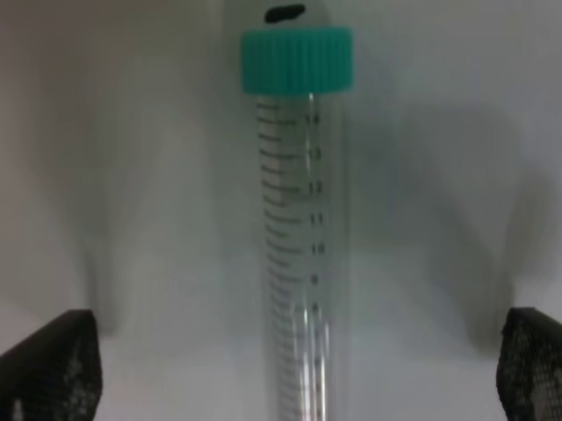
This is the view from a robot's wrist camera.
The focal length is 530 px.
Check whether the end effector's approach axis comes within 28 millimeters of the test tube located at (299, 246).
1. Yes
2. No
1

How far forward until the jaws are level with the test tube located at (299, 246) (mm)?
16 millimeters

